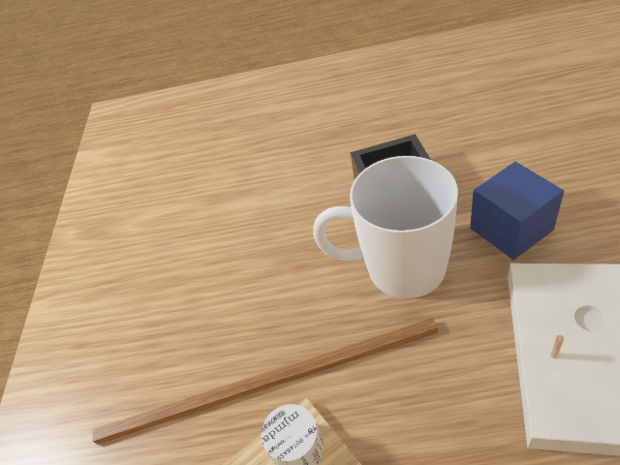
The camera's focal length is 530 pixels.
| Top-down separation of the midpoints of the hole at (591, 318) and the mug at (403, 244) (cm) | 15.2 |
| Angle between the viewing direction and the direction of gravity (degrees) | 42 |
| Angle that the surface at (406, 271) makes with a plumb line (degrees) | 4 |
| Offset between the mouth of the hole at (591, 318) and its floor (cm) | 0.5 |
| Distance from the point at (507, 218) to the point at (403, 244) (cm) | 10.8 |
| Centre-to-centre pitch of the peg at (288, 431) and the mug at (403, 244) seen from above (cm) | 18.7 |
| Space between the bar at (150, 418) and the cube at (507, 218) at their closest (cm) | 9.6 |
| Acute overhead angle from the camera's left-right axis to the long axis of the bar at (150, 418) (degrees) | 15 |
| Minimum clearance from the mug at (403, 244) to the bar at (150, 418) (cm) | 2.6 |
